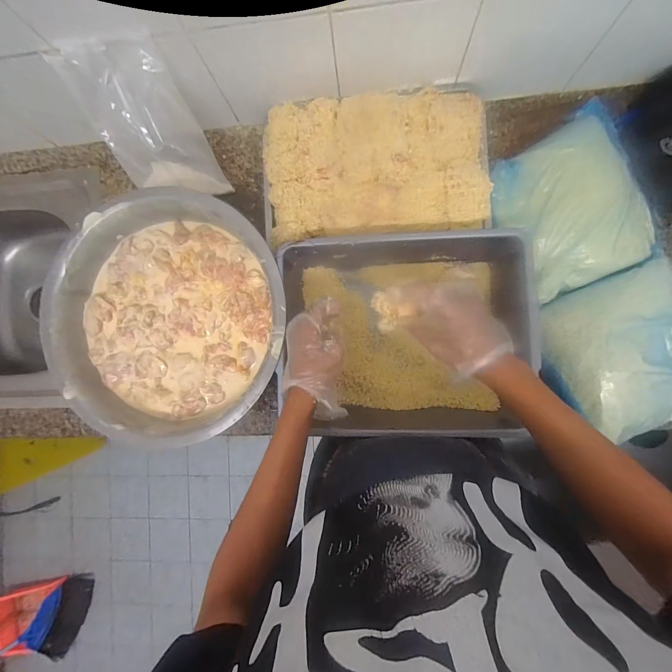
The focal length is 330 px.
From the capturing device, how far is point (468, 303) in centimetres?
36.7

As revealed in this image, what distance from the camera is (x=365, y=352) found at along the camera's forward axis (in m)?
0.605

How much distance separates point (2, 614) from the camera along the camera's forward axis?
152.5cm

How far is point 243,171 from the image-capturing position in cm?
65.1

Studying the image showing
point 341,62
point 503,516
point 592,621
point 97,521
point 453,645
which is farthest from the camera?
point 97,521

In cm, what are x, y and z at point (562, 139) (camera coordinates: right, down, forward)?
(35.7, -31.0, 51.8)

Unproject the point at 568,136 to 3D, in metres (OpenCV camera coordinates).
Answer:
(0.366, -0.312, 0.514)

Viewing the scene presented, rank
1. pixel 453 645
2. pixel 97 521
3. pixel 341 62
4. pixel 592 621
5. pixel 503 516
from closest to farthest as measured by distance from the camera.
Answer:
pixel 453 645, pixel 592 621, pixel 503 516, pixel 341 62, pixel 97 521

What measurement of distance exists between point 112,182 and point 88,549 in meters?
1.689

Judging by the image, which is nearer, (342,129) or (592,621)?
(592,621)

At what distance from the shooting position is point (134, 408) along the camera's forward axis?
57.5 centimetres

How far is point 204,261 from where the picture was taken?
570 mm

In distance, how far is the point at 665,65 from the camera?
575mm

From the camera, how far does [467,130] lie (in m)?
0.554

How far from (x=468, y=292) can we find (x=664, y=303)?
14.99 inches

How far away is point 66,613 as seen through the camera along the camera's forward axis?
1514 mm

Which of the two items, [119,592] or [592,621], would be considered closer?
[592,621]

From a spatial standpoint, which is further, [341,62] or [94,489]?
[94,489]

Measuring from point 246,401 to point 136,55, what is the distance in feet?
1.745

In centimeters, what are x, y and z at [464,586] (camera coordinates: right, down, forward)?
(8.6, 16.8, 22.0)

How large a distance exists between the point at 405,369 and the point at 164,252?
484mm

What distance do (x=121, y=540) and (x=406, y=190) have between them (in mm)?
1923

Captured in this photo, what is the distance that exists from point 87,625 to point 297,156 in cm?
224.4
